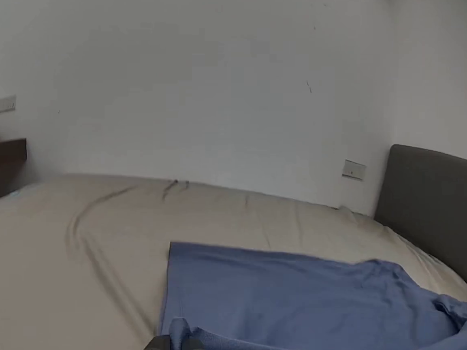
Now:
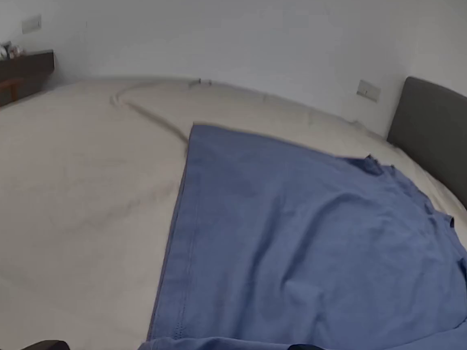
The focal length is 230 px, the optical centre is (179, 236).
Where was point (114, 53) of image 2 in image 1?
[87, 147]
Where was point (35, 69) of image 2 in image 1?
[7, 159]
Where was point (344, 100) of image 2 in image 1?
[329, 185]
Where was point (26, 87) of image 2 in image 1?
[1, 174]
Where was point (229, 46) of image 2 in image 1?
[206, 140]
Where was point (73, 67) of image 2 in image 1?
[45, 157]
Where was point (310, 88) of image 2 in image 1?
[293, 178]
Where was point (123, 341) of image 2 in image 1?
out of view
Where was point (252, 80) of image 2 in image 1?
[232, 176]
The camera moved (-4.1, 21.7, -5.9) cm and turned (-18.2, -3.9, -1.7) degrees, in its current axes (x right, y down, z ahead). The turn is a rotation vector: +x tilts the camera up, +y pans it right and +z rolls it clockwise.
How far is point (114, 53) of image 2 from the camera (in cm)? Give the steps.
In image 1: (87, 147)
Lens distortion: too large to triangulate
Depth by eye ≈ 104.6 cm
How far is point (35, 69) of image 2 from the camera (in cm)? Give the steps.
In image 1: (7, 159)
Lens distortion: too large to triangulate
Depth by eye ≈ 96.2 cm
